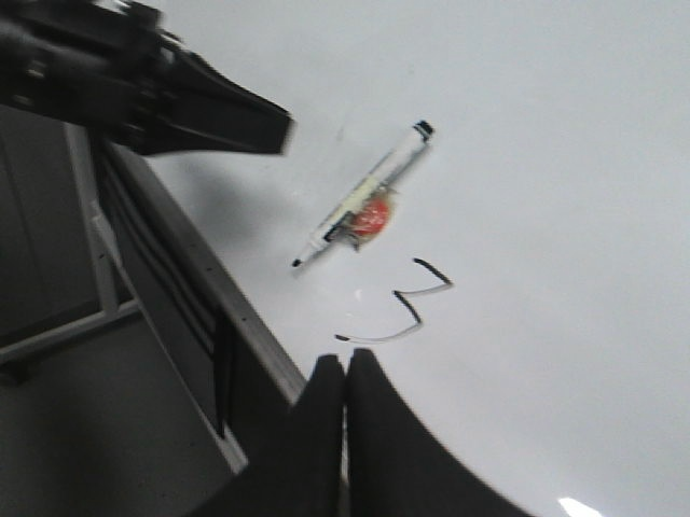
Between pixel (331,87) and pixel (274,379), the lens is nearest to pixel (274,379).
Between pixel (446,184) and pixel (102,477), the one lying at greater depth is pixel (102,477).
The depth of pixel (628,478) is 27.4 cm.
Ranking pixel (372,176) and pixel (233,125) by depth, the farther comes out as pixel (372,176).
